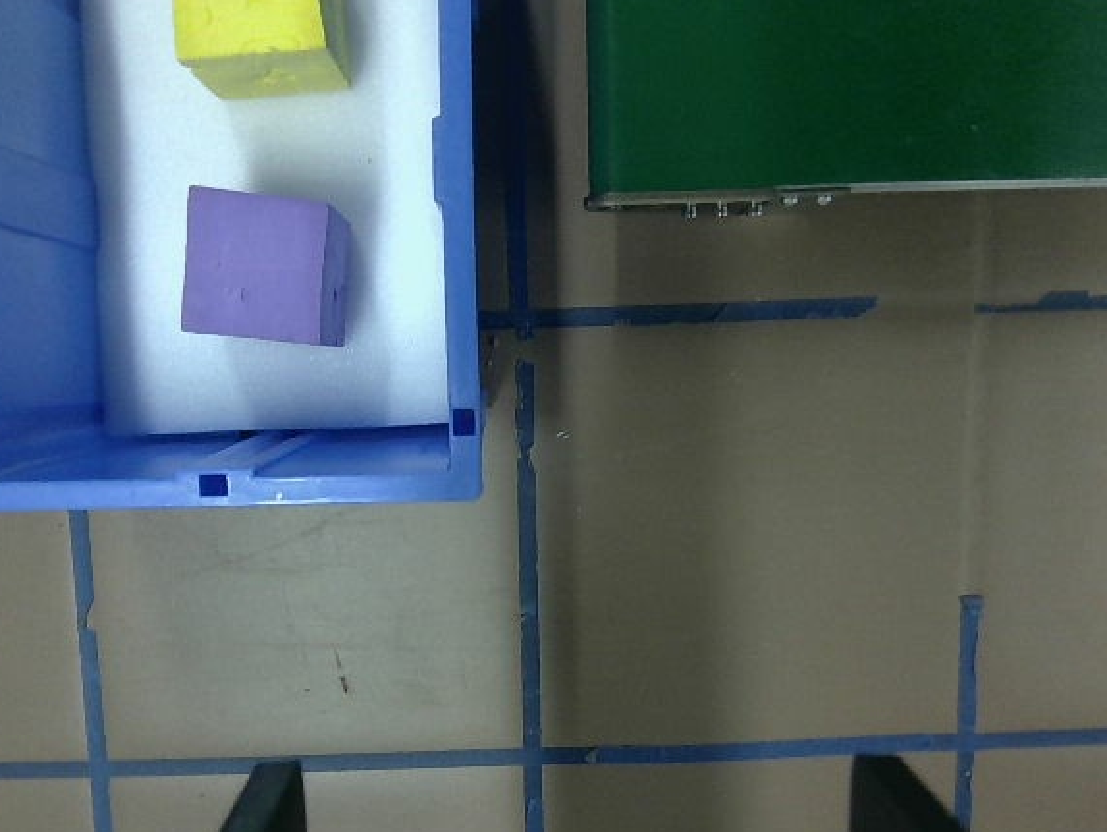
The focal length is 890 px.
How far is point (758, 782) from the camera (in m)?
0.475
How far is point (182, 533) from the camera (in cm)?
46.9
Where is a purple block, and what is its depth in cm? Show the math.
Position in the image: (263, 263)
Opposite edges: (260, 339), (271, 198)
Size in the image = sqrt((271 - 260)**2 + (339 - 198)**2) = 141 px
Physical size ~ 5.8 cm
Depth = focal length * physical size / size in the image = 890 * 5.8 / 141 = 36.6 cm
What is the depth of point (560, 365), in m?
0.461
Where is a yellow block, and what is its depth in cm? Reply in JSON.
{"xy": [259, 43], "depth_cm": 36.5}
